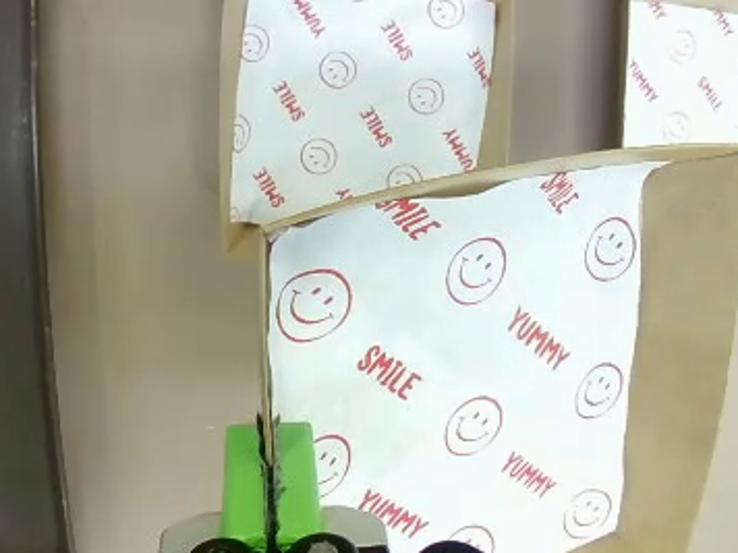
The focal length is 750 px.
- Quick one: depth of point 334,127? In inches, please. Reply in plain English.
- The distance from the camera to point 334,127 comes out to 14.2 inches.
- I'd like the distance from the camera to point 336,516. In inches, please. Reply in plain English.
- Point 336,516 sits 4.8 inches from the camera.
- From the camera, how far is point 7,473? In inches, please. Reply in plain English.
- From where the picture was taken, point 7,473 is about 15.5 inches away.
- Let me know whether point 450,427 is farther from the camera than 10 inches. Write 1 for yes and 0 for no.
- 0
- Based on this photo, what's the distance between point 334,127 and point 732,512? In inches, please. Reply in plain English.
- The Euclidean distance from point 334,127 to point 732,512 measures 14.3 inches.
